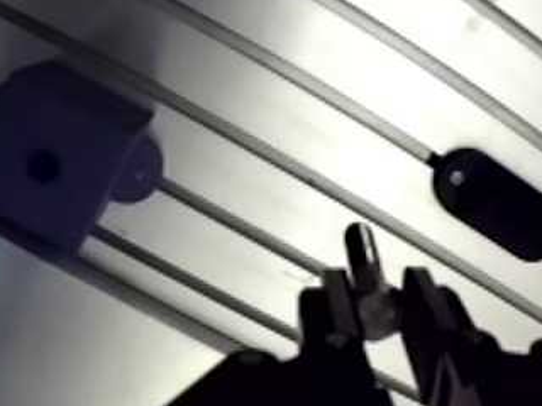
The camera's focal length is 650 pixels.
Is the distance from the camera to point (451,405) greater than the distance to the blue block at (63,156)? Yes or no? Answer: No
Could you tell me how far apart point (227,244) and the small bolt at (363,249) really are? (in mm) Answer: roughly 231mm
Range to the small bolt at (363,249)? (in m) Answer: 0.191m or so.
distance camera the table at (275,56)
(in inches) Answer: 15.1in or so.
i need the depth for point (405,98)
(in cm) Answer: 38.8cm.
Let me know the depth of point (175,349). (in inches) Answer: Depth: 16.9in.
